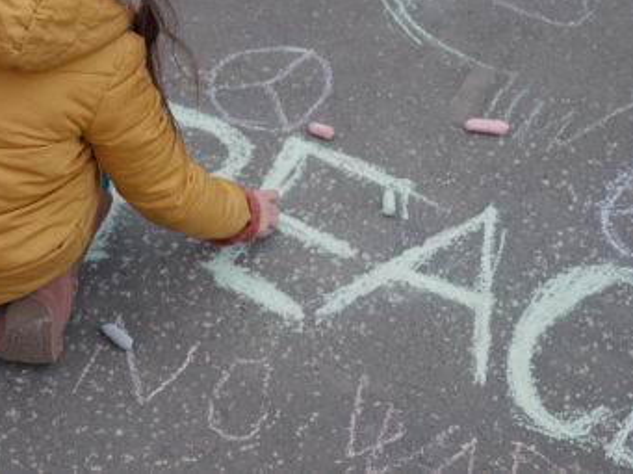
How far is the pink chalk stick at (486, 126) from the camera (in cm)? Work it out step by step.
Edges: (463, 124), (509, 129)
Physical size ≈ 12.6 cm
Size in the image = √((509 - 463)² + (129 - 124)²) = 46 px
Focal length ≈ 1030 px
Distance from the camera = focal length · physical size / size in the image = 1030 · 12.6 / 46 = 282.1 cm
